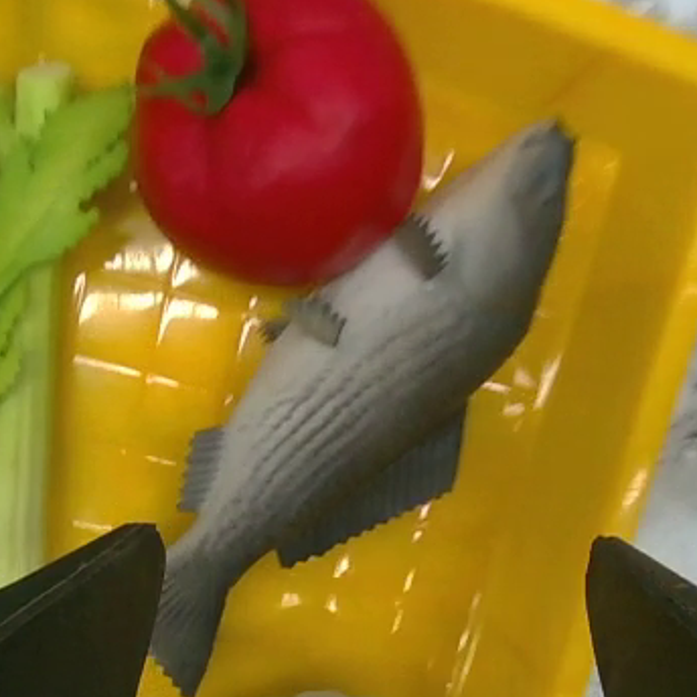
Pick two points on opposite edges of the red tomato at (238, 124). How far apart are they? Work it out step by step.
Physical size ≈ 7.2 cm
Edge pixels: (136, 124), (422, 124)
Size in pixels = 422 − 136 = 286 px
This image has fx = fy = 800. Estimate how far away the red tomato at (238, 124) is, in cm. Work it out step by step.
Depth = focal length × physical size / size in pixels = 800 × 7.2 / 286 = 20.1 cm
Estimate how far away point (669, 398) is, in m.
0.227
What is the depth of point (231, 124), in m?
0.185
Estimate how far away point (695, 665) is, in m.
0.094
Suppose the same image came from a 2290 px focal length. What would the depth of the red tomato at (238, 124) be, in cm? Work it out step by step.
Depth = focal length × physical size / size in pixels = 2290 × 7.2 / 286 = 57.7 cm
